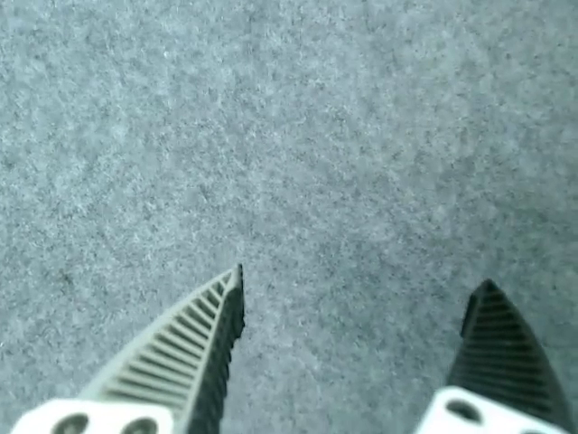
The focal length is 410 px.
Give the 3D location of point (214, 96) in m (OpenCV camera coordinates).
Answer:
(-0.027, -0.047, 0.166)

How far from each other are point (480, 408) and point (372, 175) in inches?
4.33

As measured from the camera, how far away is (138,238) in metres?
0.172

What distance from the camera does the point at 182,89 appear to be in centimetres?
16.6

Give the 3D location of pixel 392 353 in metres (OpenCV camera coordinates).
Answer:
(0.046, 0.058, 0.172)

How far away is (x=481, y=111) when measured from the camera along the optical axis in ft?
0.532

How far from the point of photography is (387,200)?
0.547 feet

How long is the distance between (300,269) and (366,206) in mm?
38

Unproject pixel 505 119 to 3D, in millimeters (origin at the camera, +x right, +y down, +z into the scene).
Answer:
(87, -37, 162)

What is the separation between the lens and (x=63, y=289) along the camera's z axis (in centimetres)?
17.5

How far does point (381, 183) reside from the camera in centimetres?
16.6

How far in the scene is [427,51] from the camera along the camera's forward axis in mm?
161

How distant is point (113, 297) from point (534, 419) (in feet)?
0.509

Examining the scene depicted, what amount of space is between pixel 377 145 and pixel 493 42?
59mm

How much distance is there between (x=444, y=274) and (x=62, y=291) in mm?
160

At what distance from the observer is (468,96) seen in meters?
0.162

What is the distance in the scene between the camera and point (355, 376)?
0.173m

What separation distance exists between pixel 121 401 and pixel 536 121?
6.72 inches
